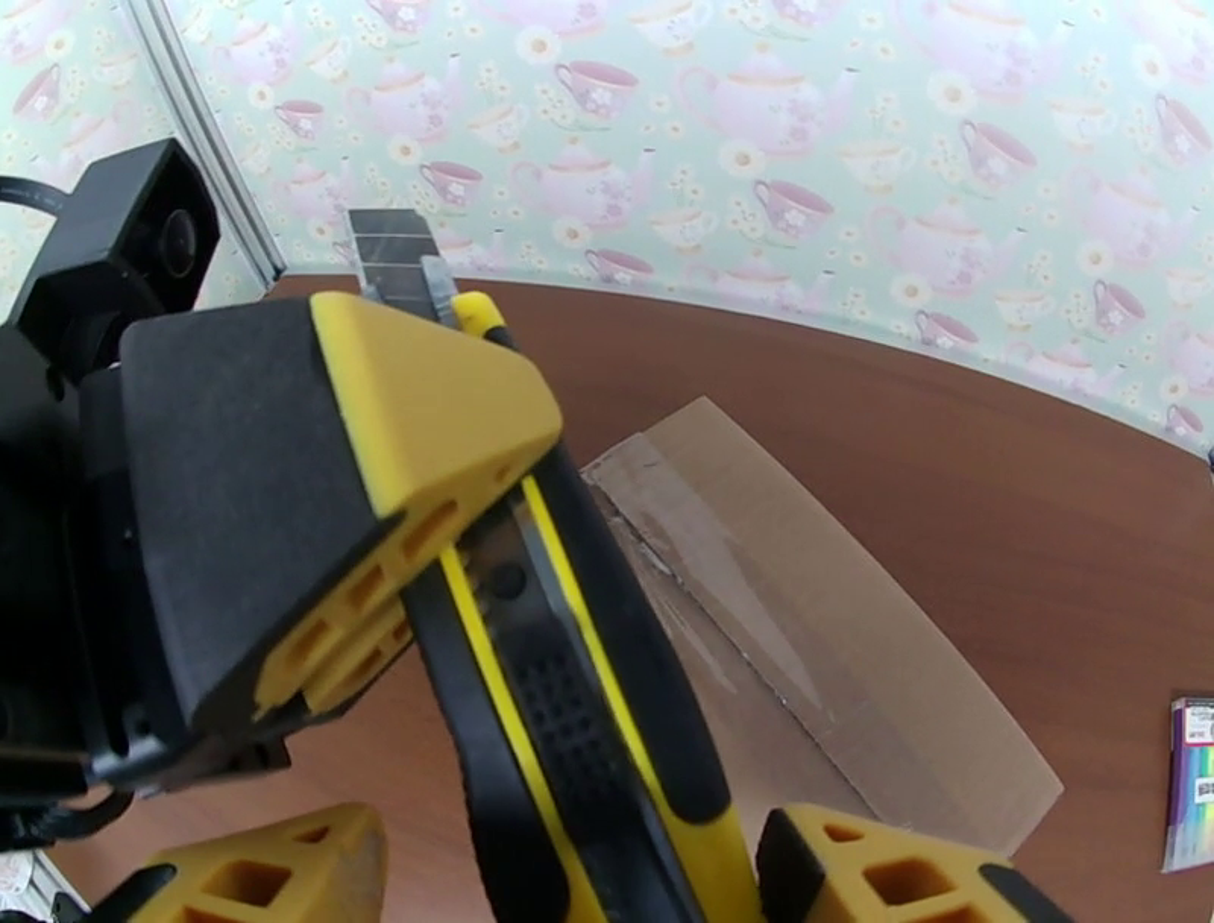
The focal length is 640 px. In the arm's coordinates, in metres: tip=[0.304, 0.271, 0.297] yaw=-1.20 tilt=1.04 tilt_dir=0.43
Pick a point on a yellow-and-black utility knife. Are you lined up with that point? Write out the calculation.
Yellow-and-black utility knife: at (577, 712)
Where the gripper would land if it went straight down: (601, 826)
Offset right in the picture ≈ -0.002 m
Offset up in the picture ≈ 0.016 m
Picture right, in the arm's axes = (cos(yaw), sin(yaw)) = (cos(-1.20), sin(-1.20)) = (0.362, -0.932)
Picture up, in the arm's axes = (-sin(yaw), cos(yaw)) = (0.932, 0.362)
Move = offset right * picture right + offset up * picture up = -0.002 * (0.362, -0.932) + 0.016 * (0.932, 0.362) = (0.014, 0.008) m
Goal = tip + move = (0.304, 0.271) + (0.014, 0.008) = (0.318, 0.279) m
Distance to move = sqrt(0.014^2 + 0.008^2) = 0.016 m
Lined up (within 0.02 m)? 0.016 < 0.02, so yes
